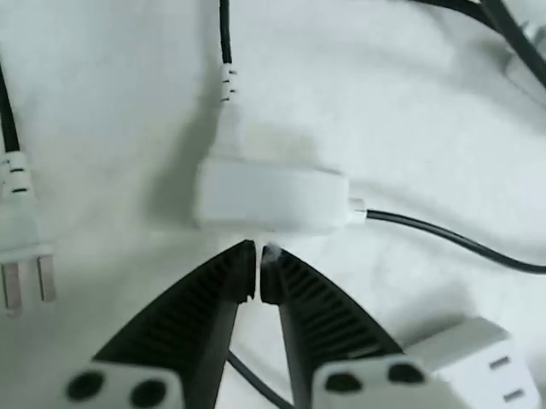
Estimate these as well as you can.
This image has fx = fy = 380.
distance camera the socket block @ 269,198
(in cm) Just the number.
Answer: 12.2
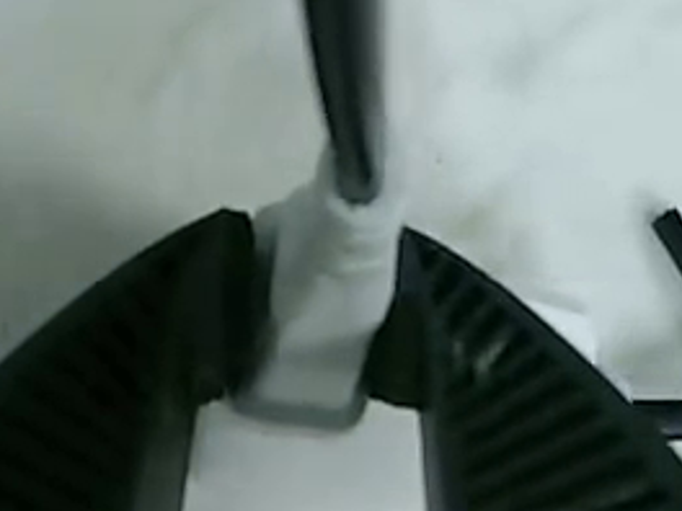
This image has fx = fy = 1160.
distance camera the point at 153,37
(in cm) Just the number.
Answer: 14.5
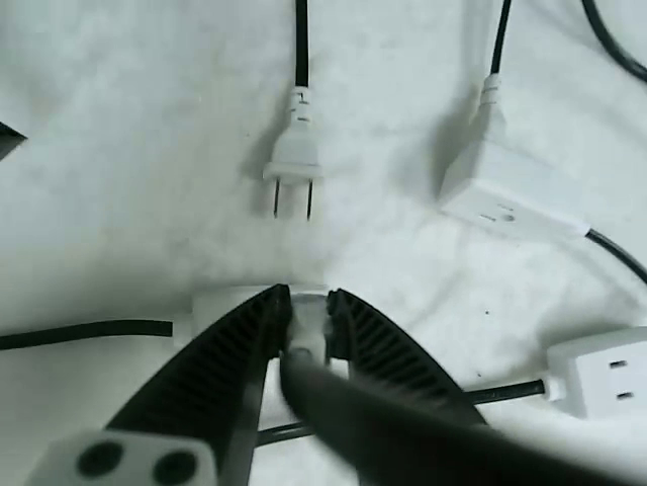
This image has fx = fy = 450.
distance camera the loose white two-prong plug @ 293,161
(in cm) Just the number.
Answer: 17.7
